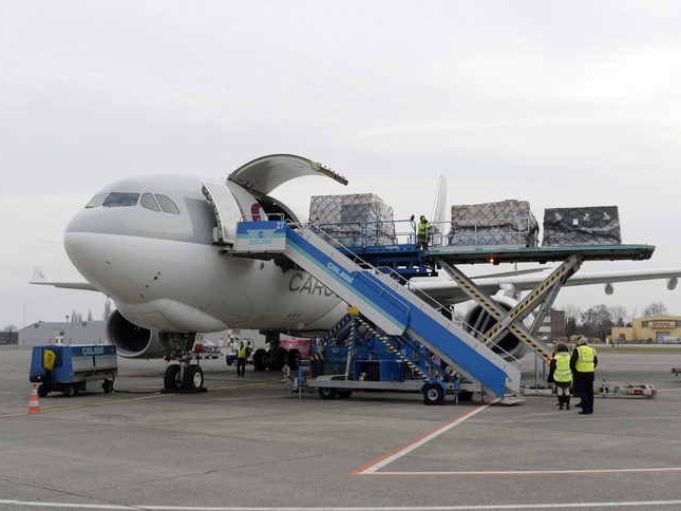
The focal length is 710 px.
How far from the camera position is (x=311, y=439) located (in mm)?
9486

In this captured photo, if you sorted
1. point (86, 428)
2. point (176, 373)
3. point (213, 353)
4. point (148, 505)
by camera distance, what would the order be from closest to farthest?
point (148, 505)
point (86, 428)
point (176, 373)
point (213, 353)

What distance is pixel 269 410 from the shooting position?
43.4ft

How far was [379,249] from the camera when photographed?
1737 centimetres

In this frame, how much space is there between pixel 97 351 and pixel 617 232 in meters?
12.6

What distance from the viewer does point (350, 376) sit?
15.6m

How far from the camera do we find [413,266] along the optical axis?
17.7m

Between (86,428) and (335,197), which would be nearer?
(86,428)

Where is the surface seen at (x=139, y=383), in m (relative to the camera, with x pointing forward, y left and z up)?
(20.59, 5.80, -3.71)

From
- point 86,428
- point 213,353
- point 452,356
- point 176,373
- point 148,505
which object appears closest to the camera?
point 148,505

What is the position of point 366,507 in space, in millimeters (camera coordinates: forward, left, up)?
(5698, -212, -2020)

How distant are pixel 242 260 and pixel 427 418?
5989 millimetres

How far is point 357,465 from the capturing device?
7.61m

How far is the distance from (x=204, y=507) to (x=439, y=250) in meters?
11.9

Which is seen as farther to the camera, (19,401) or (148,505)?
(19,401)

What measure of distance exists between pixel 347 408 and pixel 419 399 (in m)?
2.32

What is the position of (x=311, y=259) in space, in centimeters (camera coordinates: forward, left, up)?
(1514, 61, -8)

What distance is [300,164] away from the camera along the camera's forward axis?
16.6 metres

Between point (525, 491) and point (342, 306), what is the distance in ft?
52.7

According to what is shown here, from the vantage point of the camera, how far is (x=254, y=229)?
14875 millimetres

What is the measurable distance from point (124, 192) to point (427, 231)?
23.0ft

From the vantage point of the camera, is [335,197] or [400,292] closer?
[400,292]

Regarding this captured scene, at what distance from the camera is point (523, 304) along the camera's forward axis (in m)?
16.7
